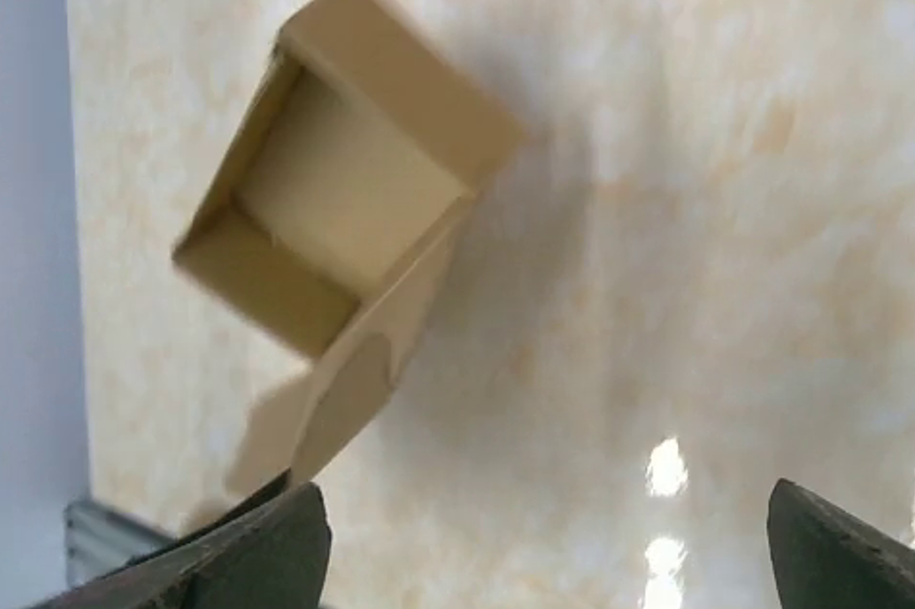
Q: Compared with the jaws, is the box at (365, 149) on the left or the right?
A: left
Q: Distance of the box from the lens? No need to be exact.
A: 354 mm
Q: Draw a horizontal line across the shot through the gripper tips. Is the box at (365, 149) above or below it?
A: above
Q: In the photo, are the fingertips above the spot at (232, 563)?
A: yes
